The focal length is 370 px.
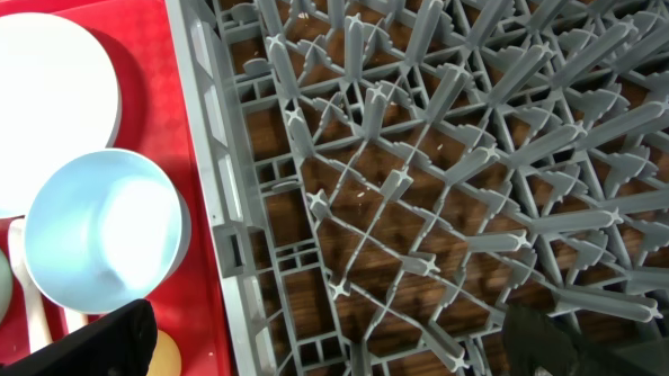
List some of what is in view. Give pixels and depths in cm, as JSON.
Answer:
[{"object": "grey dishwasher rack", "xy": [424, 152], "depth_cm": 30.6}, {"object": "light blue bowl", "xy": [106, 231], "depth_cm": 29.9}]

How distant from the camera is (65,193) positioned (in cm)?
27.6

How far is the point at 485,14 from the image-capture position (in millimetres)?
265

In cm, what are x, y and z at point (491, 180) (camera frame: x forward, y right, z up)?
(29.8, 12.8, 0.6)

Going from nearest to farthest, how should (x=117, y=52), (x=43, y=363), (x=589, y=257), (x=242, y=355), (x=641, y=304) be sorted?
(x=43, y=363), (x=242, y=355), (x=641, y=304), (x=589, y=257), (x=117, y=52)

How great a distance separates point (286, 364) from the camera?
27.3 cm

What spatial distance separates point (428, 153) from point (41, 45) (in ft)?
1.194

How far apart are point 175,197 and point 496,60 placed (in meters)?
0.274

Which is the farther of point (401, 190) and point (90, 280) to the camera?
point (90, 280)

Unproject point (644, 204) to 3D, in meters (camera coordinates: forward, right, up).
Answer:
(0.234, 0.198, -0.010)

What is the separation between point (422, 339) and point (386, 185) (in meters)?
0.121

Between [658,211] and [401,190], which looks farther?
[658,211]

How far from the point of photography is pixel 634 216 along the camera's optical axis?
28.5 cm

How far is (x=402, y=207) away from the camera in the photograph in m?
0.298

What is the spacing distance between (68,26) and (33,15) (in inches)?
1.32

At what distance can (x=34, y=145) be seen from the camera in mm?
320

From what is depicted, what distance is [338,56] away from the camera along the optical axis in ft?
1.033

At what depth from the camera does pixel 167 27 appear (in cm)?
33.5
